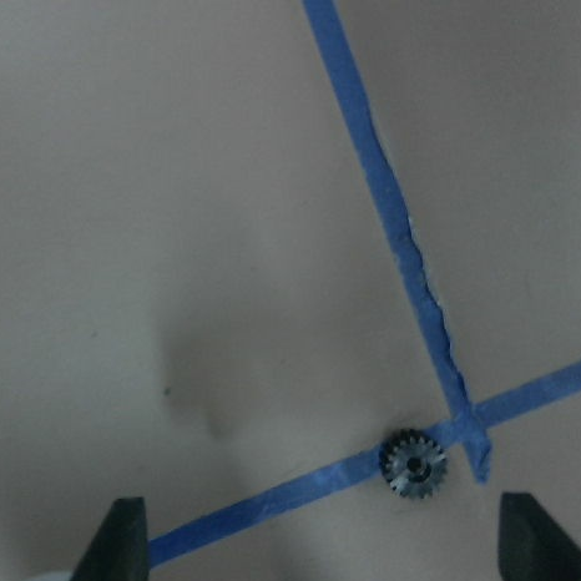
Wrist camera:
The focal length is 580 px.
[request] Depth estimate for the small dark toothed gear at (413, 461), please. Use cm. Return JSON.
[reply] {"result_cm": 19.9}
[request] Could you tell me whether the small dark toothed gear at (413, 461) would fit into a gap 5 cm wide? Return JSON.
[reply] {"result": true}
